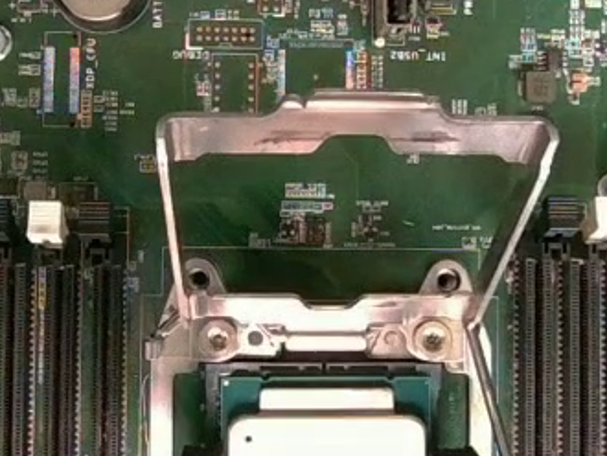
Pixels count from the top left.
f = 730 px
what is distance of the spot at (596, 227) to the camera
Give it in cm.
About 14.9 centimeters.
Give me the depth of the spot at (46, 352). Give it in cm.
About 15.8 centimeters.
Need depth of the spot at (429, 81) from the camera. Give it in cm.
About 16.6 centimeters.
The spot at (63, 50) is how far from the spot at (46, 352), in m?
About 0.067 meters.
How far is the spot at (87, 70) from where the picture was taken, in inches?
About 6.3 inches.
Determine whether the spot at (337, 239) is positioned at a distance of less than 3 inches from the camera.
No.
